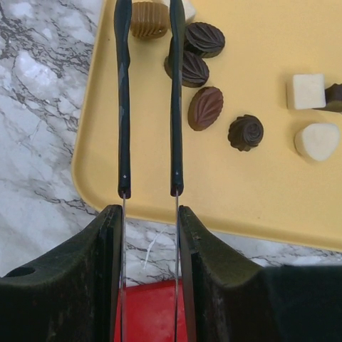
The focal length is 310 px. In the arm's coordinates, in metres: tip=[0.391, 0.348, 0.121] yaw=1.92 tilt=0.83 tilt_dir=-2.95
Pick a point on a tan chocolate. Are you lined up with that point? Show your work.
Tan chocolate: at (150, 20)
Going straight down, the gripper lands at: (133, 190)
Gap right in the picture: about 0.010 m
Gap up in the picture: about 0.122 m
Picture right, in the arm's axes = (cos(yaw), sin(yaw)) = (cos(1.92), sin(1.92)) = (-0.342, 0.940)
Picture up, in the arm's axes = (-sin(yaw), cos(yaw)) = (-0.940, -0.342)
Move = gap right * picture right + gap up * picture up = 0.010 * (-0.342, 0.940) + 0.122 * (-0.940, -0.342) = (-0.118, -0.032) m
Goal = tip + move = (0.391, 0.348) + (-0.118, -0.032) = (0.273, 0.316) m
Length of the move = sqrt((-0.118)^2 + (-0.032)^2) = 0.122 m
Lined up (within 0.02 m)? 0.122 >= 0.02, so no
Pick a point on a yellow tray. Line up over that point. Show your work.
Yellow tray: at (284, 191)
Going straight down, the gripper lands at: (133, 190)
Gap right in the picture: about 0.130 m
Gap up in the picture: about -0.006 m
Picture right, in the arm's axes = (cos(yaw), sin(yaw)) = (cos(1.92), sin(1.92)) = (-0.342, 0.940)
Picture up, in the arm's axes = (-sin(yaw), cos(yaw)) = (-0.940, -0.342)
Move = gap right * picture right + gap up * picture up = 0.130 * (-0.342, 0.940) + (-0.006) * (-0.940, -0.342) = (-0.039, 0.124) m
Goal = tip + move = (0.391, 0.348) + (-0.039, 0.124) = (0.352, 0.472) m
Length of the move = sqrt((-0.039)^2 + 0.124^2) = 0.130 m
Already lined up (within 0.02 m)? 0.130 >= 0.02, so no
